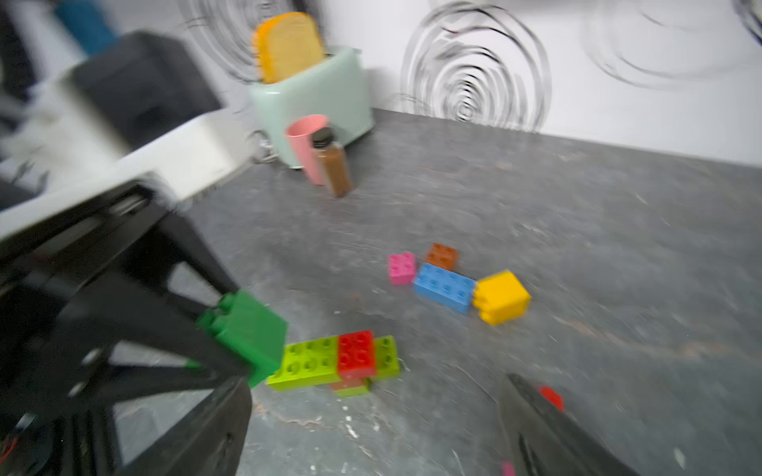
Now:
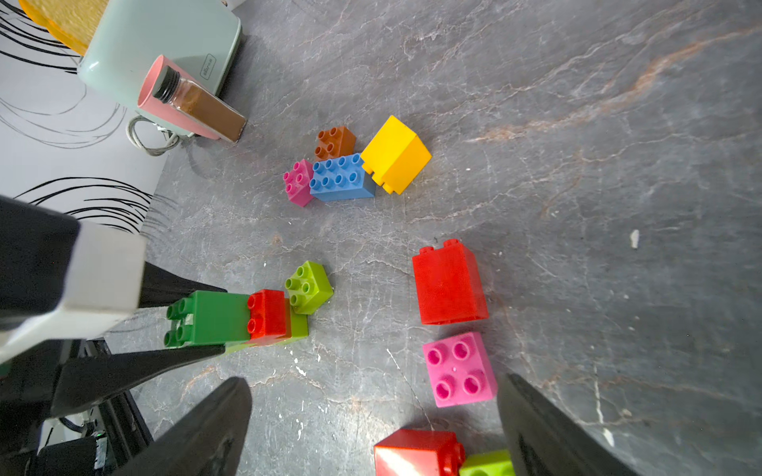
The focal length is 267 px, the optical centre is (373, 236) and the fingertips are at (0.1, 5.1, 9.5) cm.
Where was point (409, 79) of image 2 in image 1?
[512, 248]
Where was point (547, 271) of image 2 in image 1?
[611, 450]
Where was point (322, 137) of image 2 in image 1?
[438, 248]
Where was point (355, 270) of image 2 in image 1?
[434, 365]
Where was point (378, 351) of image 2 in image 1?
[443, 448]
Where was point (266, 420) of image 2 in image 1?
[292, 465]
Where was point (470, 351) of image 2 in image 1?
out of view
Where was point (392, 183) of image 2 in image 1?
[492, 316]
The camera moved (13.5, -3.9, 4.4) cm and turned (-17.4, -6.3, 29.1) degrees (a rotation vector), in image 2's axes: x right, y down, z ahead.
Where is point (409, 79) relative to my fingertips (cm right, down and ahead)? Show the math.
Match in image 1: (512, 248)
Lens distortion: small
With the camera's turn undone = (512, 248) rotated by (17.4, 6.3, -29.1) degrees = (528, 77)
Parallax in x = 528 - 409 = 119 px
Pixels from centre = 528 - 373 = 155 px
Depth = (focal length × move right - pixels from centre × move ahead) / parallax = (267 × 13.5 - 155 × 4.4) / 119 = (3604.5 - 682) / 119 = 2922.5 / 119 = 24.6 cm
Right of the camera ≈ 3.3 cm
Down from the camera ≈ -13.6 cm
Offset = (right, down, depth) - fingertips = (3.3, -13.6, 24.6) - (0.1, 5.1, 9.5) = (3.2, -18.7, 15.1) cm
Would closing now pinch that exact spot? no
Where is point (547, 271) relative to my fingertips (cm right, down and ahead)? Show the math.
Match in image 1: (611, 450)
Lens distortion: small
With the camera's turn undone = (611, 450) rotated by (17.4, 6.3, -29.1) degrees = (694, 220)
Parallax in x = 694 - 547 = 147 px
Pixels from centre = 694 - 373 = 321 px
Depth = (focal length × move right - pixels from centre × move ahead) / parallax = (267 × 13.5 - 321 × 4.4) / 147 = (3604.5 - 1412.4) / 147 = 2192.1 / 147 = 14.9 cm
Right of the camera ≈ 9.7 cm
Down from the camera ≈ 1.8 cm
Offset = (right, down, depth) - fingertips = (9.7, 1.8, 14.9) - (0.1, 5.1, 9.5) = (9.6, -3.3, 5.4) cm
Would closing now pinch that exact spot? no
